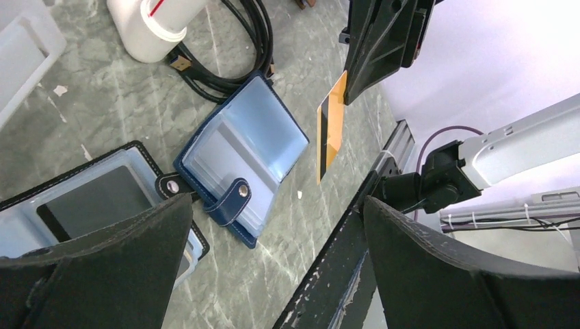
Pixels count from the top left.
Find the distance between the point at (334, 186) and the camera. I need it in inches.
16.5

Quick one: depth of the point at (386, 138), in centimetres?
61.5

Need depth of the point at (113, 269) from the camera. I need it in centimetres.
8.3

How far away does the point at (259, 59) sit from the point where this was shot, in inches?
13.5

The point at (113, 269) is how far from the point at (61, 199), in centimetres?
11.6

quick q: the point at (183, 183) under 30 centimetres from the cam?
yes

